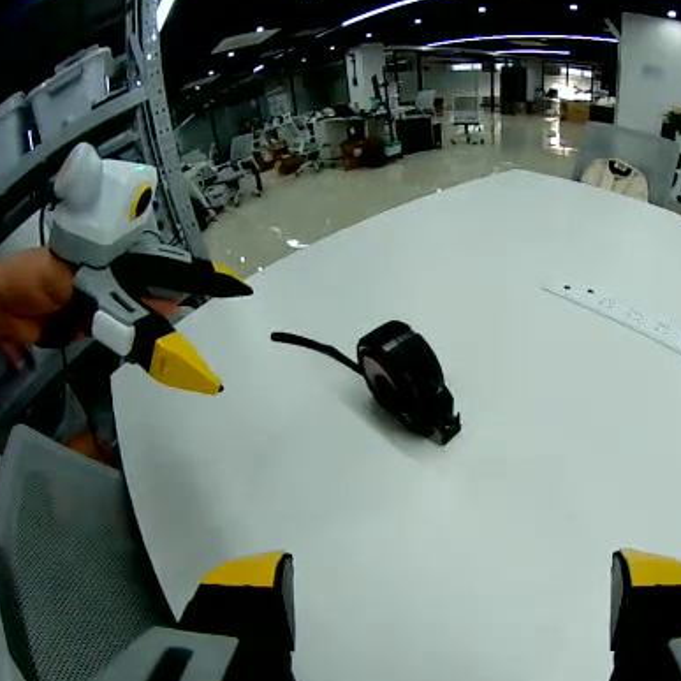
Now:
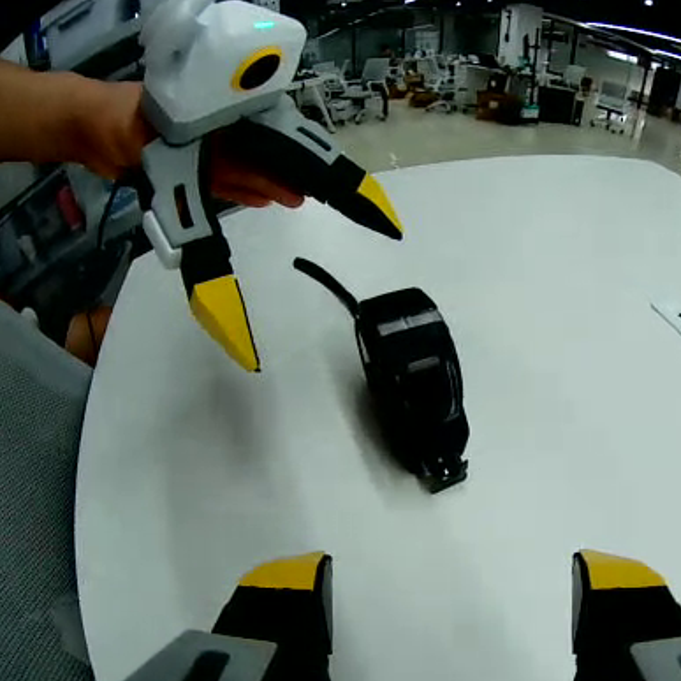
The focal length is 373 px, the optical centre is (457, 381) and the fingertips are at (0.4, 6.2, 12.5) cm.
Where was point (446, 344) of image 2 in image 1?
[425, 345]
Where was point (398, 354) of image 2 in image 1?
[401, 360]
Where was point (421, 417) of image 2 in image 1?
[423, 397]
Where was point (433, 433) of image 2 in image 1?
[431, 405]
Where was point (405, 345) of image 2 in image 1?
[403, 353]
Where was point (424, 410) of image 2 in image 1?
[425, 391]
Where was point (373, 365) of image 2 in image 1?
[384, 374]
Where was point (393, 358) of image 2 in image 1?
[398, 363]
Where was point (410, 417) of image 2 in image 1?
[417, 399]
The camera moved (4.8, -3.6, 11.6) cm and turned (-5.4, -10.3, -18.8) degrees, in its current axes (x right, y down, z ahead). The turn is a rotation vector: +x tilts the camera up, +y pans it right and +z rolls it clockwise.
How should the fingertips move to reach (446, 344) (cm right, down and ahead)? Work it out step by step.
In image 1: (425, 345)
Lens distortion: small
Without the rotation = (425, 345) rotated by (5.4, 10.3, 18.8) degrees = (511, 312)
Disparity in x = 511 - 446 = 65 px
Pixels from centre = 511 - 457 = 54 px
Depth = (focal length · move right - pixels from centre · move ahead) / disparity = (373 · 4.8 - 54 · 11.6) / 65 = (1790.4 - 626.4) / 65 = 1164 / 65 = 17.9 cm
Right of the camera = (x - centre x) · depth / focal length = (446 - 457) · 17.9 / 373 = -0.5 cm
Down from the camera = (y - centre y) · depth / focal length = (344 - 381) · 17.9 / 373 = -1.8 cm
From the fingertips = (right, down, depth) - fingertips = (-0.5, -1.8, 17.9) - (0.4, 6.2, 12.5) = (-0.9, -8.0, 5.4) cm
Between the fingers? no
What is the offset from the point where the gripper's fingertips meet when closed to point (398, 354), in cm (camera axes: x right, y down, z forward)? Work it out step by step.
In image 1: (401, 360)
Lens distortion: small
Without the rotation = (401, 360) rotated by (5.4, 10.3, 18.8) degrees = (483, 319)
Disparity in x = 483 - 398 = 85 px
Pixels from centre = 483 - 457 = 26 px
Depth = (focal length · move right - pixels from centre · move ahead) / disparity = (373 · 4.8 - 26 · 11.6) / 85 = (1790.4 - 301.6) / 85 = 1488.8 / 85 = 17.5 cm
Right of the camera = (x - centre x) · depth / focal length = (398 - 457) · 17.5 / 373 = -2.8 cm
Down from the camera = (y - centre y) · depth / focal length = (354 - 381) · 17.5 / 373 = -1.3 cm
From the fingertips = (right, down, depth) - fingertips = (-2.8, -1.3, 17.5) - (0.4, 6.2, 12.5) = (-3.2, -7.5, 5.0) cm
Between the fingers? no
